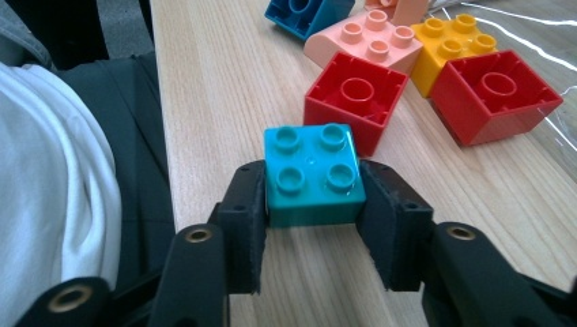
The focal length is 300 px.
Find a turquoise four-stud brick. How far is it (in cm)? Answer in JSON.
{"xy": [312, 176], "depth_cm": 8.6}
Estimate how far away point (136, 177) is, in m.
0.199
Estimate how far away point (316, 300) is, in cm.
9.5
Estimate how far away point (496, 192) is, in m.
0.116
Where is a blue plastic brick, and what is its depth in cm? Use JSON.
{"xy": [308, 14], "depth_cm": 15.5}
